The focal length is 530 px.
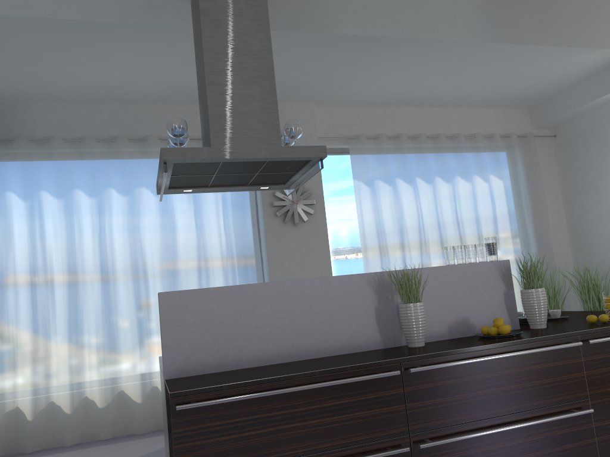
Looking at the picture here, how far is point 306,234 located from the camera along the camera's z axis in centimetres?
608

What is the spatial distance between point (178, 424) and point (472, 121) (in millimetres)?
6138

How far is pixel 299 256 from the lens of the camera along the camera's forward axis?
19.7 feet

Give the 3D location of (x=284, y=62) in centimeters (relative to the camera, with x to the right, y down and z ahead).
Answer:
(-20, -164, 521)

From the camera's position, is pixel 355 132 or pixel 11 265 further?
pixel 355 132

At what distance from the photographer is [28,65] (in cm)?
473

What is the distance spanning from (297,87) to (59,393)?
3993 millimetres

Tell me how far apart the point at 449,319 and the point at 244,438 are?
1.51 meters

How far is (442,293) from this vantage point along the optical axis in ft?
10.6

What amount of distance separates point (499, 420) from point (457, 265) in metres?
0.97

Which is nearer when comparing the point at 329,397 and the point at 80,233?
the point at 329,397

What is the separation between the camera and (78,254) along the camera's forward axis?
17.8 ft

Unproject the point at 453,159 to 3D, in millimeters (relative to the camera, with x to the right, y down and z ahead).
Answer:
(1950, -914, 6959)

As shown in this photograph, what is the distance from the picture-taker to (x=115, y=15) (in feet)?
11.7

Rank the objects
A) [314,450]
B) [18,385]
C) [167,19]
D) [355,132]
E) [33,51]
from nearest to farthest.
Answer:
[314,450] < [167,19] < [33,51] < [18,385] < [355,132]

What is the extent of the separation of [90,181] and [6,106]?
1161mm

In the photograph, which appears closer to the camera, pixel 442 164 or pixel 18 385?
pixel 18 385

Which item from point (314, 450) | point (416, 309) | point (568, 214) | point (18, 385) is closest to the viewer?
point (314, 450)

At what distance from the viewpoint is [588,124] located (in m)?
6.93

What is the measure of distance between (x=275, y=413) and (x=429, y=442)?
770 millimetres

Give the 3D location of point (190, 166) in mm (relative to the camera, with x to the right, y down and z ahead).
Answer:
(-686, -372, 3159)

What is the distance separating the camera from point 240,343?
2.84 metres

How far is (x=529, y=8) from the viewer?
13.3 feet
